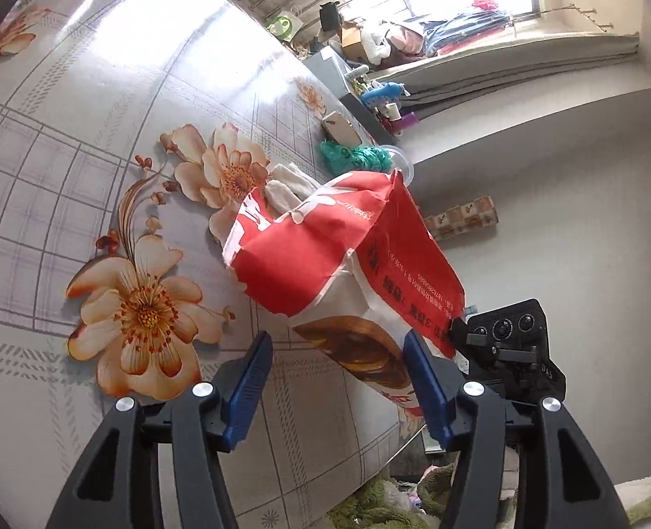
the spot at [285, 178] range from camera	0.246 m
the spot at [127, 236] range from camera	0.119 m
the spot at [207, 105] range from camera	0.194 m
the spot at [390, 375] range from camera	0.122 m
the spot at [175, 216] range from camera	0.149 m
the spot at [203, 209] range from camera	0.170 m
